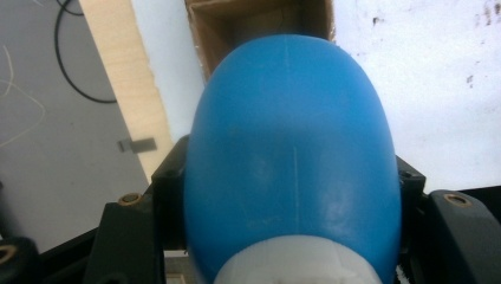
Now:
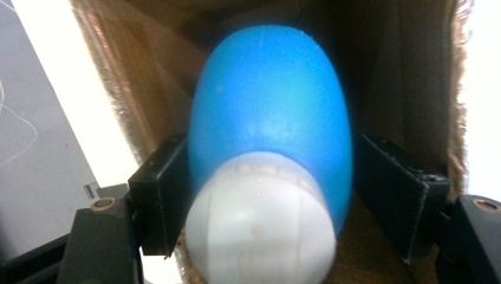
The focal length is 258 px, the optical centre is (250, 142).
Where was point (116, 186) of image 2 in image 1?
[148, 139]
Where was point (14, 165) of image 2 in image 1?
[21, 140]
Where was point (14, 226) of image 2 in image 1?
[19, 199]
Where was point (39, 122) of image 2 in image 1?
[47, 101]
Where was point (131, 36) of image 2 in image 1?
[203, 33]
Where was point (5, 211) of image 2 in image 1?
[10, 184]
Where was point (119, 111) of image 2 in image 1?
[202, 65]
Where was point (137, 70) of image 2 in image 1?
[206, 48]
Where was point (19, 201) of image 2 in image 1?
[24, 175]
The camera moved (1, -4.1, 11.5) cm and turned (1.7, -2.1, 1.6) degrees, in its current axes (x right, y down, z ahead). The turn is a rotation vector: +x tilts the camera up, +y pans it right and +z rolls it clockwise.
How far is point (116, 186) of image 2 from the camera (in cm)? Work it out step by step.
Match in image 1: (148, 139)
Lens distortion: small
With the camera's turn undone = (148, 139) rotated by (-1.7, 2.1, -1.6) degrees = (159, 149)
Shift in x = 159 - 116 = 43 px
Pixels from centre = 159 - 250 = -91 px
Depth = (focal length × move right - pixels from centre × move ahead) / shift = (258 × 1 - (-91) × 11.5) / 43 = (258 - (-1046.5)) / 43 = 1304.5 / 43 = 30.3 cm
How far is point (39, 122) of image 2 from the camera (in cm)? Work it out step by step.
Match in image 1: (47, 101)
Lens distortion: small
With the camera's turn undone = (47, 101) rotated by (-1.7, 2.1, -1.6) degrees = (62, 115)
Shift in x = 62 - 39 = 23 px
Pixels from centre = 62 - 250 = -188 px
Depth = (focal length × move right - pixels from centre × move ahead) / shift = (258 × 1 - (-188) × 11.5) / 23 = (258 - (-2162)) / 23 = 2420 / 23 = 105.2 cm
